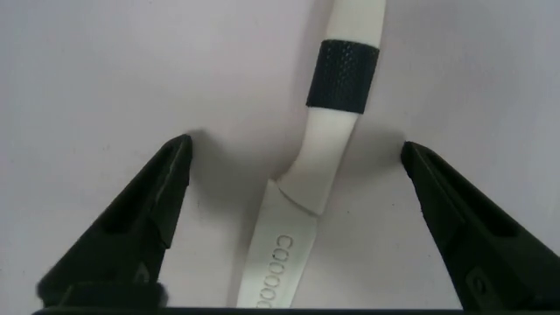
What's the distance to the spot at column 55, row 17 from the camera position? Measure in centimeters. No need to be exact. 14cm
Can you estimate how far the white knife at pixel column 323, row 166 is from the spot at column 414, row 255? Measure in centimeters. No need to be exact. 8cm
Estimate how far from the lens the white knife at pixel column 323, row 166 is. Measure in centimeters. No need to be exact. 15cm
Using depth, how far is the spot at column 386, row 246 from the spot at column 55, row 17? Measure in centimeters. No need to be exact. 22cm
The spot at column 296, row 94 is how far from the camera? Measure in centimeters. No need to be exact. 15cm
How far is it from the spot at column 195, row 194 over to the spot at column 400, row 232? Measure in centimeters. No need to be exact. 12cm
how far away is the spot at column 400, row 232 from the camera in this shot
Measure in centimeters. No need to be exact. 17cm
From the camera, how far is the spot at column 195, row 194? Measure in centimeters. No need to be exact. 16cm
